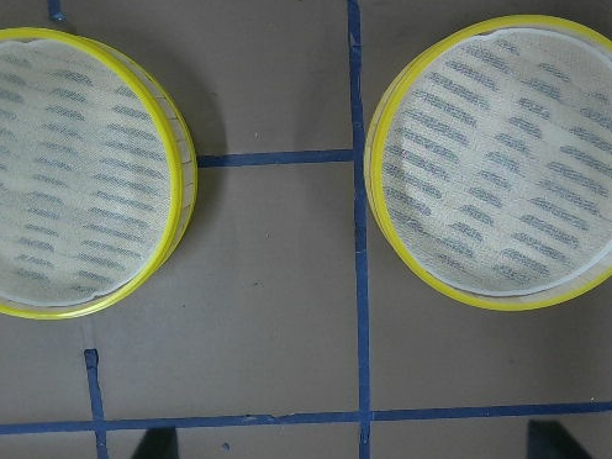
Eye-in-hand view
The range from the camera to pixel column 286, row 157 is 19 inches.
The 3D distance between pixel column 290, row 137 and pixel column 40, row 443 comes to 14 inches.
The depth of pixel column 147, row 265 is 17 inches.
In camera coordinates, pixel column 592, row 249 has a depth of 18 inches.
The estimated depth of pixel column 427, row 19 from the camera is 18 inches.
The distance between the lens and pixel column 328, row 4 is 18 inches.
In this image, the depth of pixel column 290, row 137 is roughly 19 inches.
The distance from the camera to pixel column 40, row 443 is 21 inches.
